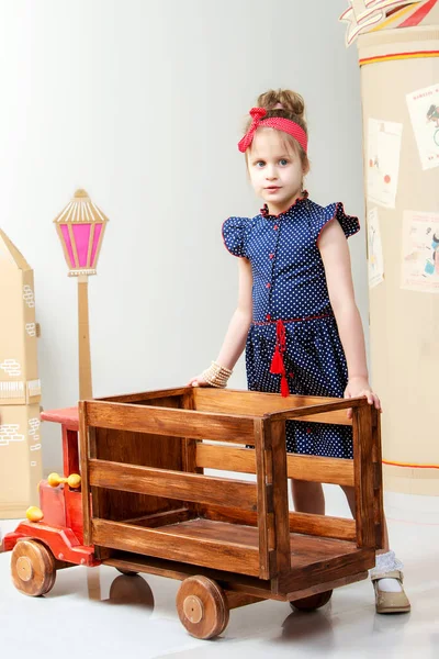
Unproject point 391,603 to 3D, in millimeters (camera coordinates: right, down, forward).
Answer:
(334, 533, 2115)

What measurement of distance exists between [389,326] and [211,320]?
713mm

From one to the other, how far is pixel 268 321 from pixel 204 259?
138cm

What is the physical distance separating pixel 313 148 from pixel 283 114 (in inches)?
59.1

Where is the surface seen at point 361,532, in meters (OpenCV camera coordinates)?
(0.27, 0.38, 2.04)

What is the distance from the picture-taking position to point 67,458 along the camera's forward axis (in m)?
2.33

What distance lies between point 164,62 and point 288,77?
45 cm

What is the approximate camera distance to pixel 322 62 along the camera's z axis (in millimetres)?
3727

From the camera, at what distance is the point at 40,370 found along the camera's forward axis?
11.2 feet

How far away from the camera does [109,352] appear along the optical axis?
3518mm

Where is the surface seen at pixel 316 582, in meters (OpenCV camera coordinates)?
(0.17, 0.45, 1.93)

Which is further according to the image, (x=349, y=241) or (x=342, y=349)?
(x=349, y=241)

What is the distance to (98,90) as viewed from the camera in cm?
342

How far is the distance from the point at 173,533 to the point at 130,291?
1586mm

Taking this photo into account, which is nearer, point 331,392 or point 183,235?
point 331,392

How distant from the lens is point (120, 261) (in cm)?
352

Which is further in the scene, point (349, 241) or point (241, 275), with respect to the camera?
point (349, 241)

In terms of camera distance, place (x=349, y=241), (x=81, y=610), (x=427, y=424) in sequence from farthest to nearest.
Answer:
(x=349, y=241)
(x=427, y=424)
(x=81, y=610)

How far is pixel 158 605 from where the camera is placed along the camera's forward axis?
2.21 metres

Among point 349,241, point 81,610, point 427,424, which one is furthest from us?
point 349,241

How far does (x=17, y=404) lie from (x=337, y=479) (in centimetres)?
115

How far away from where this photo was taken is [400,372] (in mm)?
3166

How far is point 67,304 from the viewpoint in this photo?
3428mm
